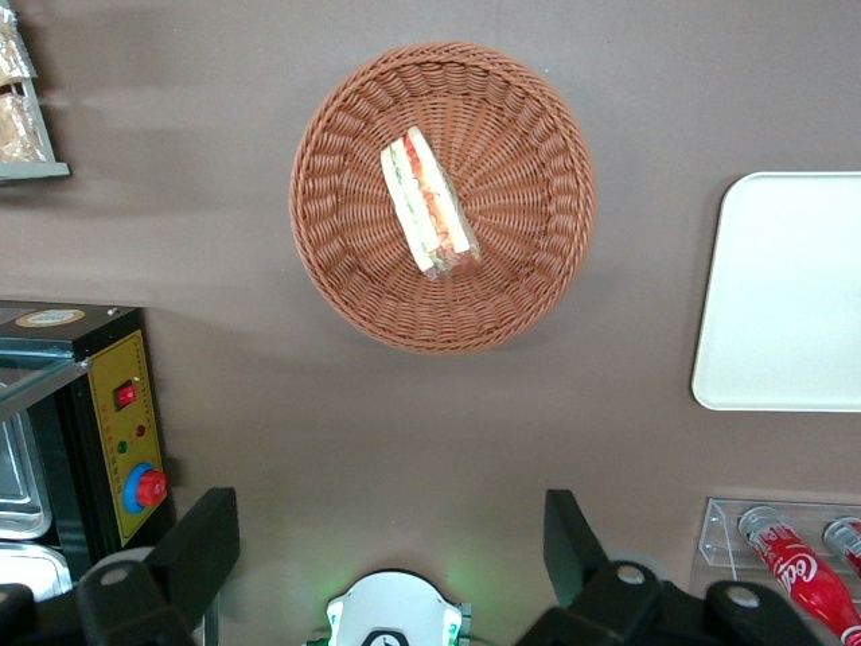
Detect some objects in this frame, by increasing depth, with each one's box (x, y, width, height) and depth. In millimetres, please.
1. plastic-wrapped bread: [381, 127, 101, 153], 442 mm
2. gray rack: [0, 0, 70, 182], 518 mm
3. brown wicker basket: [291, 43, 304, 311], 520 mm
4. red soda bottle: [739, 506, 122, 140], 542 mm
5. white tray: [693, 172, 168, 240], 576 mm
6. clear plastic bin: [690, 498, 171, 148], 669 mm

